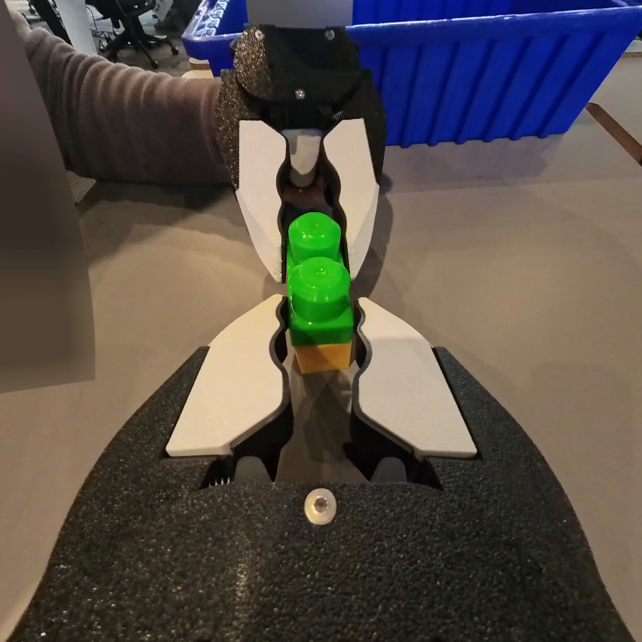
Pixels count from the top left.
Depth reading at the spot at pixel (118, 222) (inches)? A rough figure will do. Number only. 10
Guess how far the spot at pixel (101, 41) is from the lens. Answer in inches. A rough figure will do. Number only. 106
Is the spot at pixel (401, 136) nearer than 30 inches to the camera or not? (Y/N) Y
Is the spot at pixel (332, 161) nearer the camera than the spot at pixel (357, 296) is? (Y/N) Y
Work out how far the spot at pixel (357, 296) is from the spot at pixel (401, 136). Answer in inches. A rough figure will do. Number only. 9
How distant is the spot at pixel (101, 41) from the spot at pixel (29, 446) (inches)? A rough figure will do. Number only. 171
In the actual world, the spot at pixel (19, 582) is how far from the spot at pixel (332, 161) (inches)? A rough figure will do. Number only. 10
